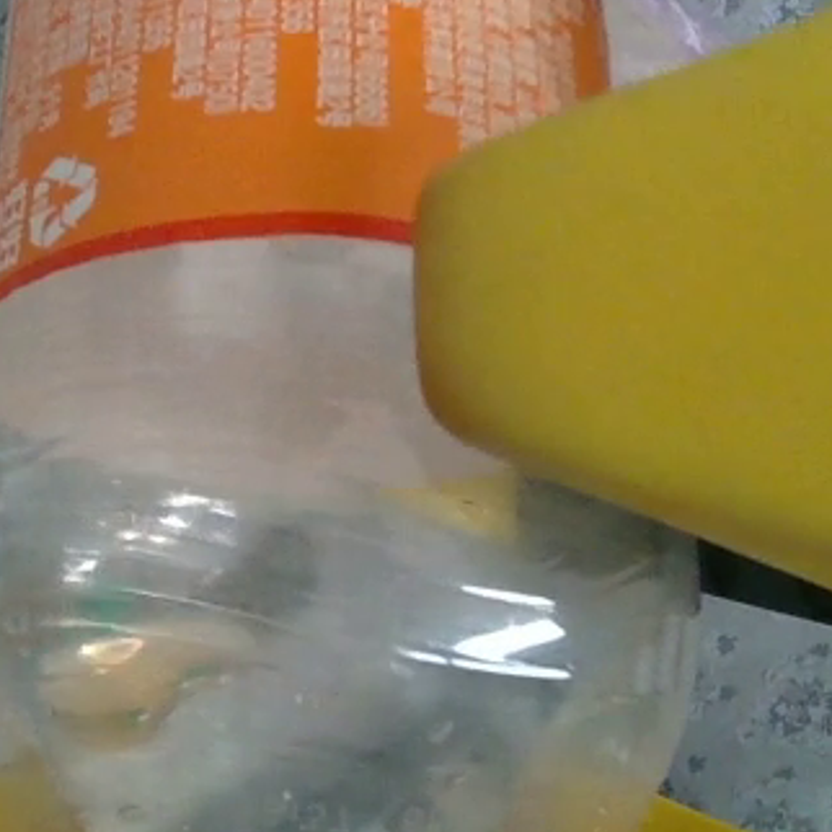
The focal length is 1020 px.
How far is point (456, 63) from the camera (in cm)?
6.8
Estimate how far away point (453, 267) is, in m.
0.05
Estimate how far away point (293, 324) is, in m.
0.06
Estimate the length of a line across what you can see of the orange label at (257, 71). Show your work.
Real size ~ 4.7 cm
Opposite edges: (6, 71), (605, 71)
Size in pixels = 605 - 6 = 599 px
